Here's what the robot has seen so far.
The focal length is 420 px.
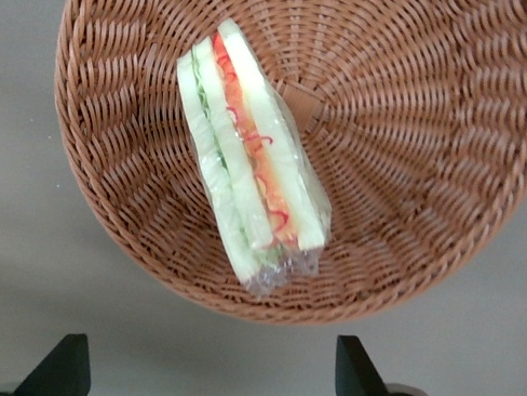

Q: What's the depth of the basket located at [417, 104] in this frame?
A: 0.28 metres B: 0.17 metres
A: A
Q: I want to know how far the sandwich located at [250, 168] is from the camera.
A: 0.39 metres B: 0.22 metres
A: B
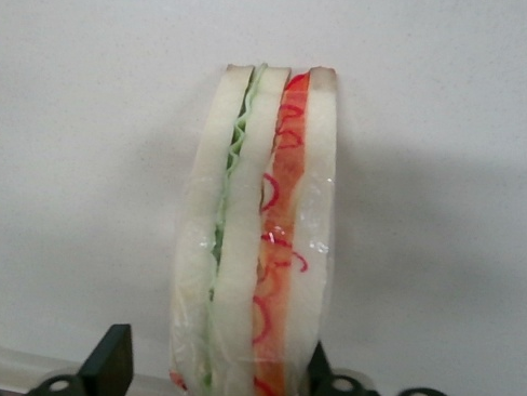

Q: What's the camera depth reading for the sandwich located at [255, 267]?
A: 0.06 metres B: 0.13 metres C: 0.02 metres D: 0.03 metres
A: B
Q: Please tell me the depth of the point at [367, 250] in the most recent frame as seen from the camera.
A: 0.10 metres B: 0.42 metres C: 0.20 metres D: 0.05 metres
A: C
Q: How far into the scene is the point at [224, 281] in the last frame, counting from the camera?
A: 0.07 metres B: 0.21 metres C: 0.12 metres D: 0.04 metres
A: C
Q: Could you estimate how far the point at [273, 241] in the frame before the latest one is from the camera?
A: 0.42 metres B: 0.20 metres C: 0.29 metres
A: B
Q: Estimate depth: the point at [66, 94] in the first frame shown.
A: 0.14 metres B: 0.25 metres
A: B
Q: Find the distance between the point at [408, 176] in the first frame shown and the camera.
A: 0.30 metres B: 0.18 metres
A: A
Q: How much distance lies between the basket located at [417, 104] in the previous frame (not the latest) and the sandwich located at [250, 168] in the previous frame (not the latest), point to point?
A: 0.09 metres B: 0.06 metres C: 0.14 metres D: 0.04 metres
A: C
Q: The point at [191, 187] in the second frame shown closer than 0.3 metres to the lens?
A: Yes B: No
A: A
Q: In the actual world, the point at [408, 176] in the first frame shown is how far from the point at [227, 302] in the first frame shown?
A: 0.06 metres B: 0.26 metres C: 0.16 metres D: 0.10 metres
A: C
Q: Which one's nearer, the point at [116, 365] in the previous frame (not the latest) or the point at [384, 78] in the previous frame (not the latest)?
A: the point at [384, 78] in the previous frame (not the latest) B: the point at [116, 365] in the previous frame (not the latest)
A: A
